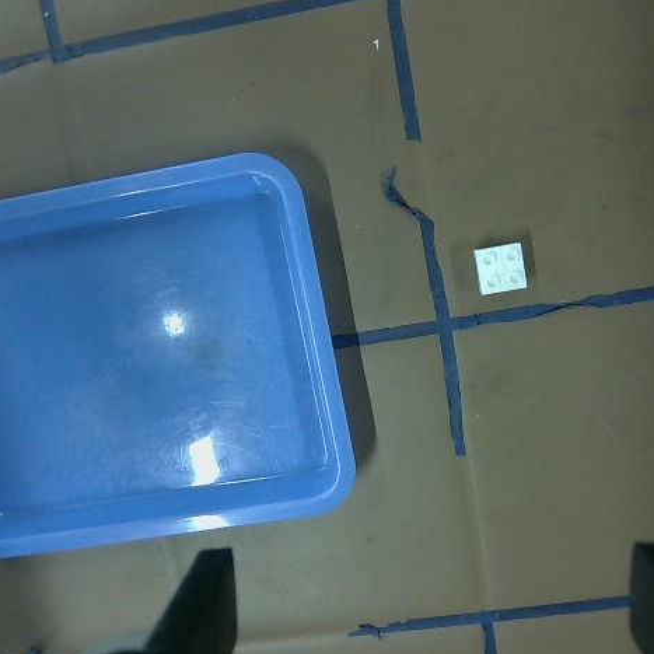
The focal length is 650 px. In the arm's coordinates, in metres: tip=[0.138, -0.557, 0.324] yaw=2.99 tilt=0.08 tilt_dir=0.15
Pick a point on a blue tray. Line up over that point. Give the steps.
Blue tray: at (133, 374)
Where the gripper would land: (433, 350)
Gap right in the image ≈ -0.233 m
Gap up in the image ≈ -0.018 m
Image right, in the arm's axes = (cos(yaw), sin(yaw)) = (cos(2.99), sin(2.99)) = (-0.989, 0.151)
Image up, in the arm's axes = (-sin(yaw), cos(yaw)) = (-0.151, -0.989)
Move = gap right × image right + gap up × image up = -0.233 × (-0.989, 0.151) + (-0.018) × (-0.151, -0.989) = (0.233, -0.017) m
New position = tip + move = (0.138, -0.557) + (0.233, -0.017) = (0.371, -0.574) m
Length of the move = √(0.233² + (-0.017)²) = 0.234 m
Lined up before the move (within 0.02 m)? 0.234 ≥ 0.02, so no
